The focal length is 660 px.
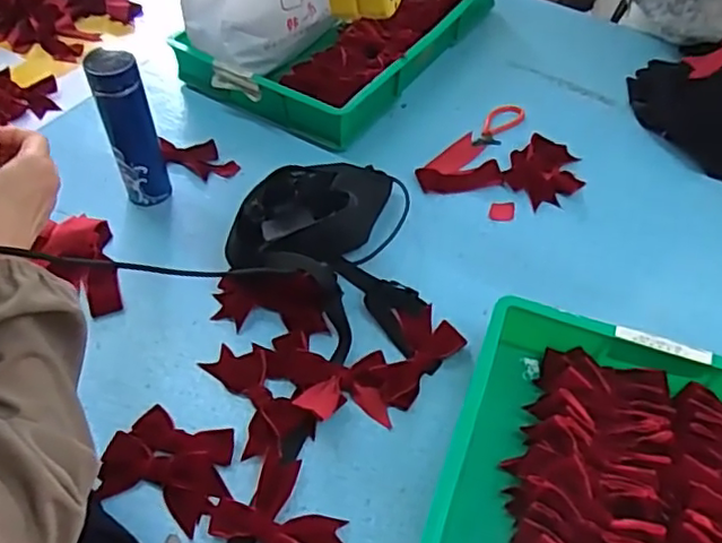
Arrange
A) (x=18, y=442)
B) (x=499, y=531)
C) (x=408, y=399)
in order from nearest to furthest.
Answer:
(x=18, y=442) < (x=499, y=531) < (x=408, y=399)

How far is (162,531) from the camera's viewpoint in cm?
66.2

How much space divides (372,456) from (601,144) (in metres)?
0.653

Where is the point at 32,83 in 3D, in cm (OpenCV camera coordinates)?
(-57.2, -32.7, 113.3)

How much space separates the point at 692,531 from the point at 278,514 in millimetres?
400

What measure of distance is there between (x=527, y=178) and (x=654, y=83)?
12.94 inches

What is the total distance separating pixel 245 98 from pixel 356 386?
0.555 m

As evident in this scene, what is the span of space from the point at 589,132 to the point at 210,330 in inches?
27.19

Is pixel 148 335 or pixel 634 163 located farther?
pixel 634 163

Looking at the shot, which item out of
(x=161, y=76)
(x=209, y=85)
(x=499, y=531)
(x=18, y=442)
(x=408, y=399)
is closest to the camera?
(x=18, y=442)

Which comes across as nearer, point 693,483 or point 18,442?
point 18,442

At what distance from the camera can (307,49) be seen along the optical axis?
118.4cm

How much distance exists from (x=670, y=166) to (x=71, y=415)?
926 millimetres

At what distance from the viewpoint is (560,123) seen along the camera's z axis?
1.097 meters

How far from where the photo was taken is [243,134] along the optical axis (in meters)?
1.051

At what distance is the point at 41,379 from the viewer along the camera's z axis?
1.461 ft

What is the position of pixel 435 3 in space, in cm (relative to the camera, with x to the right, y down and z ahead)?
(13.3, -47.8, 117.8)

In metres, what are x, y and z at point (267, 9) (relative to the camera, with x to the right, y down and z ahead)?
(-0.153, -0.426, 1.068)

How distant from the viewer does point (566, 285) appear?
0.895 metres

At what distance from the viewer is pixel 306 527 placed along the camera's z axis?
65.9cm

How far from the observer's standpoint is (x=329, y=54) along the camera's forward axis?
1092mm

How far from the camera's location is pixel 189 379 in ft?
2.525

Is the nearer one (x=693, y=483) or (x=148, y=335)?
(x=693, y=483)
